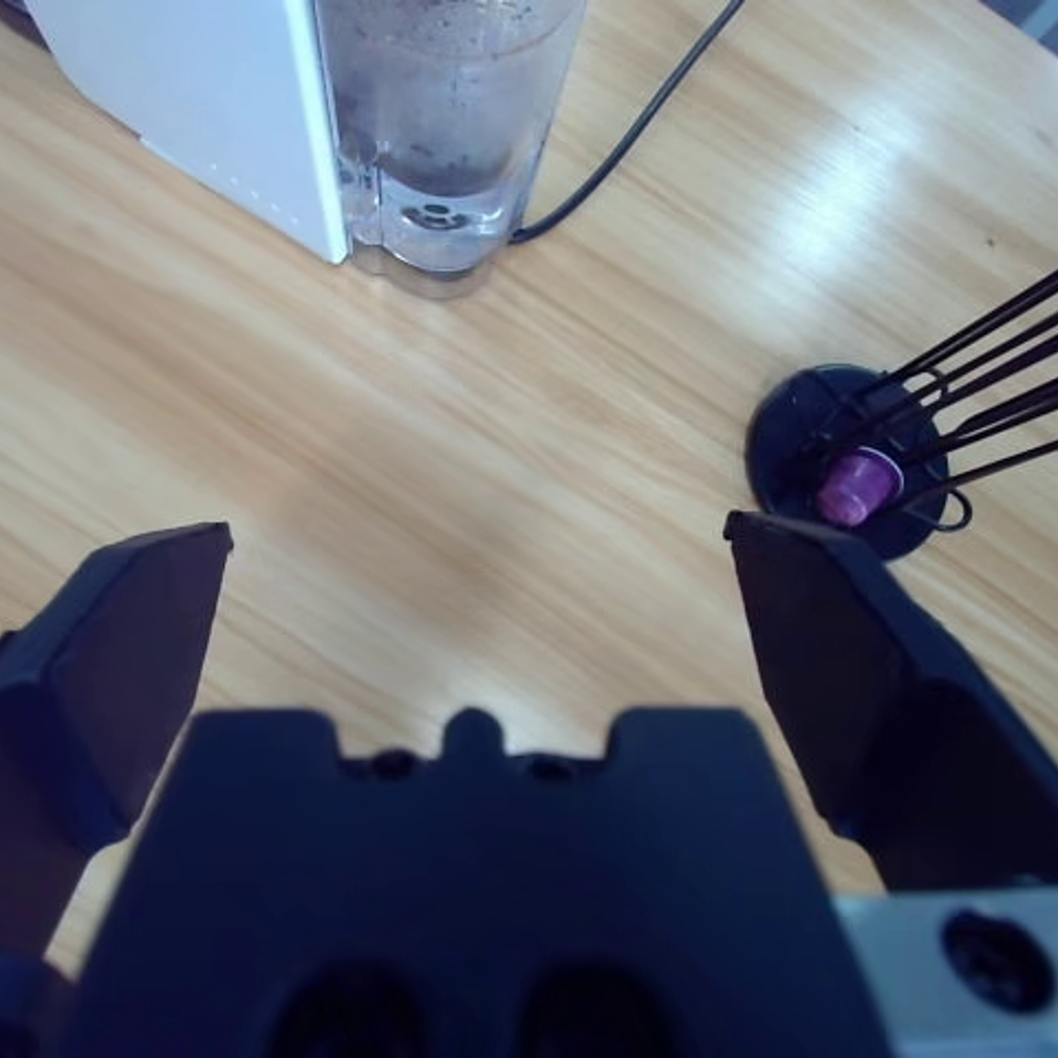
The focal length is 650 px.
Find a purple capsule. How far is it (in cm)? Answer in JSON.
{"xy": [854, 477], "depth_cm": 30.4}
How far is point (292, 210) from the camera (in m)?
0.312
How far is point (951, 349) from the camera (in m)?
0.282
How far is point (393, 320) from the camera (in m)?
0.341
